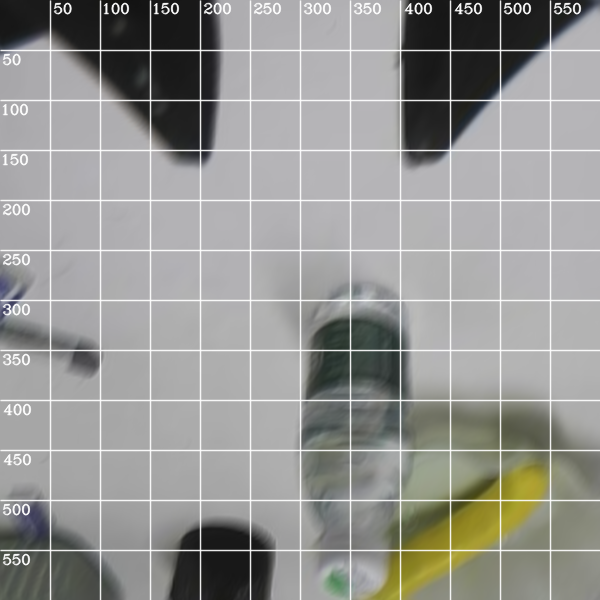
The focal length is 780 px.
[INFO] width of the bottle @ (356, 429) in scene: 0.06 m
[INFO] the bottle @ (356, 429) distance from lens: 0.37 m
